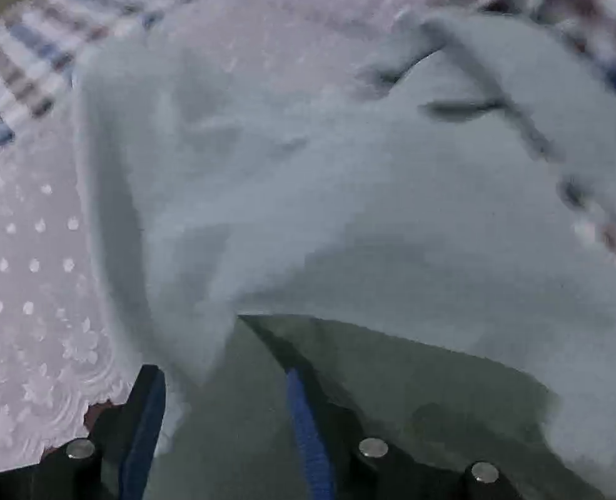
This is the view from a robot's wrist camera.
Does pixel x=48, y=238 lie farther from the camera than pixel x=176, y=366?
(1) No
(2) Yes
(2)
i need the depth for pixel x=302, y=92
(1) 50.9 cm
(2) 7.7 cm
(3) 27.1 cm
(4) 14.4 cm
(3)
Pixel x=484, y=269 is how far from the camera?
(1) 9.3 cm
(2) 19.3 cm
(2)
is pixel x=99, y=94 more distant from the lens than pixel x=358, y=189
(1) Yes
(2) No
(1)
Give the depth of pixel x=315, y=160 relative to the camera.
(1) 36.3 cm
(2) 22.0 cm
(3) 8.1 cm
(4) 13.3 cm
(2)
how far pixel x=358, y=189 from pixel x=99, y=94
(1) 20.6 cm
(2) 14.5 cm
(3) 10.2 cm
(1)
